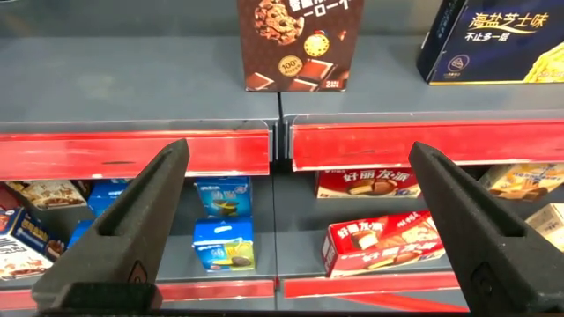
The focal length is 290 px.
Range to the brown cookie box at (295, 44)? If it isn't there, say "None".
21.3cm
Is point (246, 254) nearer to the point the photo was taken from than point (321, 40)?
no
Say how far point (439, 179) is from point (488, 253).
3.0cm
